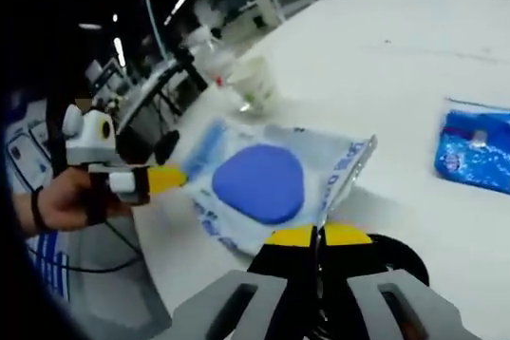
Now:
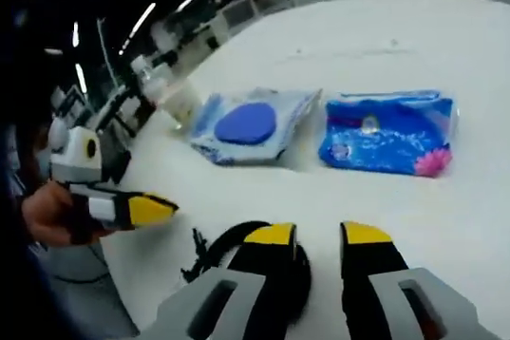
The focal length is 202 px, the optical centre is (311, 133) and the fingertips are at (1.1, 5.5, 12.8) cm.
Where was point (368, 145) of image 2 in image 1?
[477, 160]
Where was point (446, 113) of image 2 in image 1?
out of view
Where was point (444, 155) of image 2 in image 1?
out of view
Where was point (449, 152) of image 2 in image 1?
out of view
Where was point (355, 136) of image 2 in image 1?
[466, 148]
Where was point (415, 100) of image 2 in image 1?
out of view
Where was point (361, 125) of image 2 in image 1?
[472, 138]
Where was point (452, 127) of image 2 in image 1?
out of view
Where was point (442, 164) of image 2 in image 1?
out of view
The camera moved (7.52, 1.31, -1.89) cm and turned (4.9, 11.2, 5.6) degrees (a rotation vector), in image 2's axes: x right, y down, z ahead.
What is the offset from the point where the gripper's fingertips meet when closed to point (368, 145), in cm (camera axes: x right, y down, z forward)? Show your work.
Match in image 1: (477, 160)
Lens distortion: too large to triangulate
Depth by eye ~ 18.5 cm
Right of the camera = (x - centre x) * depth / focal length = (368 - 311) * 18.5 / 202 = 5.2 cm
Down from the camera = (y - centre y) * depth / focal length = (145 - 133) * 18.5 / 202 = 1.1 cm
Offset = (right, down, depth) - fingertips = (5.2, 1.1, 18.5) - (1.1, 5.5, 12.8) = (4.1, -4.4, 5.7) cm
Is that point where the fingertips would close? no
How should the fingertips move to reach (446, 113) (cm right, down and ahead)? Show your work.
Match in image 1: out of view, so can't triangulate
Depth by eye ~ 15.1 cm
Right of the camera ~ 12.2 cm
Down from the camera ~ -1.8 cm
Offset = (right, down, depth) - fingertips = (12.2, -1.8, 15.1) - (1.1, 5.5, 12.8) = (11.1, -7.3, 2.3) cm
Is that point where the fingertips would close? no
